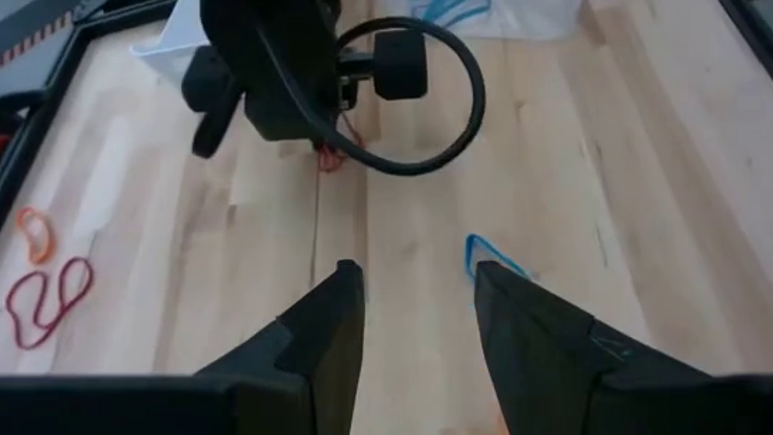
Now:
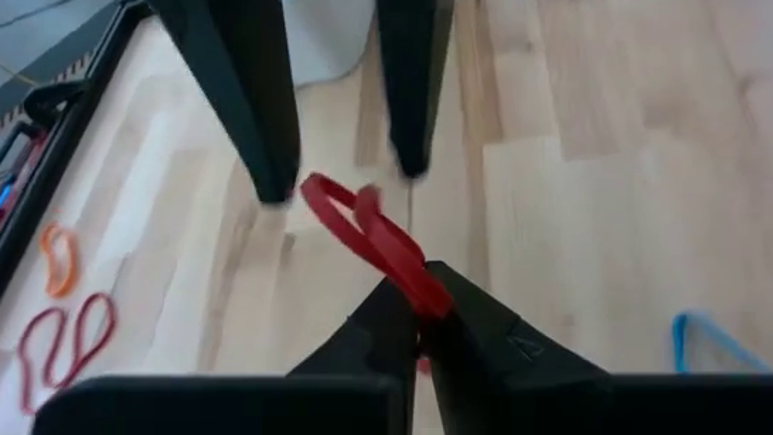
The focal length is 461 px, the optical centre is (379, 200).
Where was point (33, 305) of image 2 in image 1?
[15, 271]
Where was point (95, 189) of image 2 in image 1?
[63, 180]
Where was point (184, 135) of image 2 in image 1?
[143, 136]
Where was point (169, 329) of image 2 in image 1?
[141, 277]
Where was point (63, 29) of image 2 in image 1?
out of view
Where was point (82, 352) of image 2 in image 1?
[66, 300]
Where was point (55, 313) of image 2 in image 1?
[38, 276]
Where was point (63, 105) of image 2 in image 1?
[24, 111]
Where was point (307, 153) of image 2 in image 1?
[245, 149]
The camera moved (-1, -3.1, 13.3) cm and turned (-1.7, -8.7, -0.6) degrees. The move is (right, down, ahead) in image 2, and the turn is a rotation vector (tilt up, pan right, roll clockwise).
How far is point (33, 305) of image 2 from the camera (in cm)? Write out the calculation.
In image 1: (15, 271)
Lens distortion: small
Corrected for the turn = (15, 271) rotated by (1.7, 8.7, 0.6) degrees = (118, 248)
Shift in x = 118 - 33 = 85 px
Pixels from centre = 118 - 379 = -261 px
Depth = (focal length · move right - pixels from centre · move ahead) / shift = (461 · (-1) - (-261) · 13.3) / 85 = (-461 - (-3471.3)) / 85 = 3010.3 / 85 = 35.4 cm
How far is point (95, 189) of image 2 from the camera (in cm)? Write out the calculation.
In image 1: (63, 180)
Lens distortion: small
Corrected for the turn = (63, 180) rotated by (1.7, 8.7, 0.6) degrees = (157, 166)
Shift in x = 157 - 95 = 62 px
Pixels from centre = 157 - 379 = -222 px
Depth = (focal length · move right - pixels from centre · move ahead) / shift = (461 · (-1) - (-222) · 13.3) / 62 = (-461 - (-2952.6)) / 62 = 2491.6 / 62 = 40.2 cm
